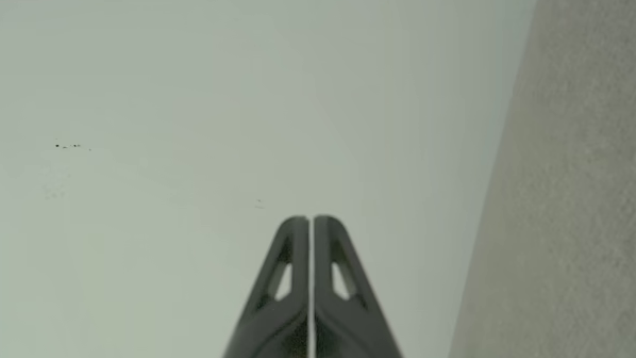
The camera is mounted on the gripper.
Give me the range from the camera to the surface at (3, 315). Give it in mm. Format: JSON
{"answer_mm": 876}
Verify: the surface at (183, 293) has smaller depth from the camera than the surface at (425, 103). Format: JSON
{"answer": false}
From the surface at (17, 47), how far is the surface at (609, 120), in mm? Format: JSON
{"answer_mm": 633}
